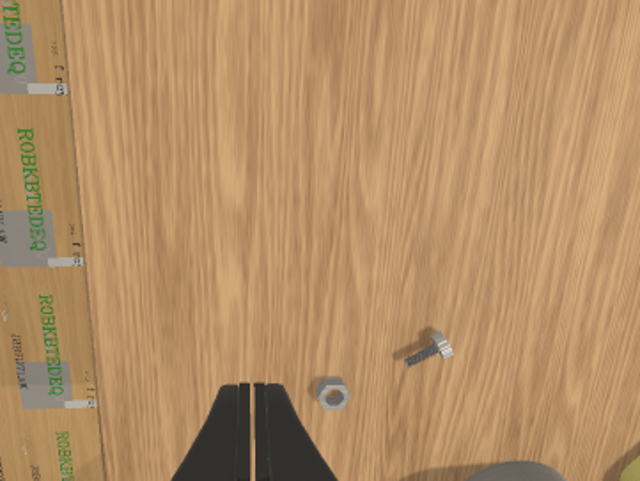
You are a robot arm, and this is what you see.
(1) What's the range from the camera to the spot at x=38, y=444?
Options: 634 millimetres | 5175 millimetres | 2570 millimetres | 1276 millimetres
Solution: 1276 millimetres
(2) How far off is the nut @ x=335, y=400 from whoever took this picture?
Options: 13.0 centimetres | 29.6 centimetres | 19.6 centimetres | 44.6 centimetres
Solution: 29.6 centimetres
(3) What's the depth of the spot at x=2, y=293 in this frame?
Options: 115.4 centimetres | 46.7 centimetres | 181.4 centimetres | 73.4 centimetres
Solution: 115.4 centimetres
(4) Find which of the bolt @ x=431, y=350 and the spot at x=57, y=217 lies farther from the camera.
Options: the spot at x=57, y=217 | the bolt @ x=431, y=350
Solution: the spot at x=57, y=217
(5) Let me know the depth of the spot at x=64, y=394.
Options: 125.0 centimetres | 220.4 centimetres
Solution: 125.0 centimetres
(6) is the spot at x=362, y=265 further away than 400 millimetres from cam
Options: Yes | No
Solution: No
